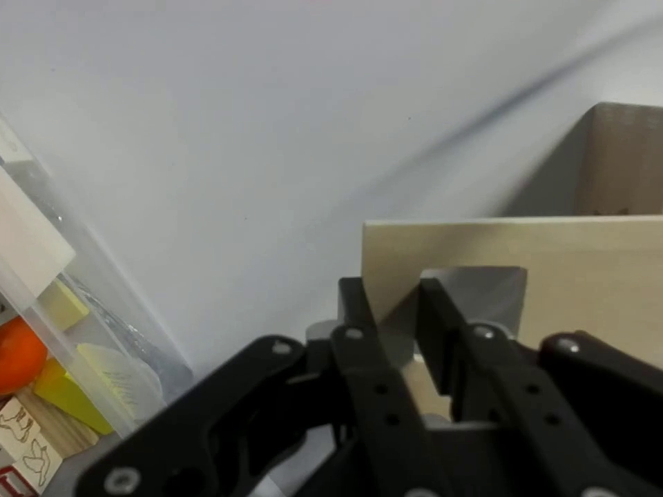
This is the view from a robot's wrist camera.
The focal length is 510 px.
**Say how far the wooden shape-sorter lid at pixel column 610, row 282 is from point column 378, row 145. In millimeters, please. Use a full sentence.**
The distance of the wooden shape-sorter lid at pixel column 610, row 282 from point column 378, row 145 is about 152 mm.

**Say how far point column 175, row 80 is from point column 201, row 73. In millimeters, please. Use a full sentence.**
The distance of point column 175, row 80 from point column 201, row 73 is about 15 mm.

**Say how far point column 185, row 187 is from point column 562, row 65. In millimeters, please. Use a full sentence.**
The distance of point column 185, row 187 from point column 562, row 65 is about 215 mm.

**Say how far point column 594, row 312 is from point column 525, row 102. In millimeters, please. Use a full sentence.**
The distance of point column 594, row 312 from point column 525, row 102 is about 149 mm.

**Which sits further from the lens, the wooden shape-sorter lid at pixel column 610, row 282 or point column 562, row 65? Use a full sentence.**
Of point column 562, row 65 and the wooden shape-sorter lid at pixel column 610, row 282, the one farther from the camera is point column 562, row 65.

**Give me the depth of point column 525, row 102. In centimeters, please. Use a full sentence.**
Point column 525, row 102 appears at a camera distance of 28 cm.

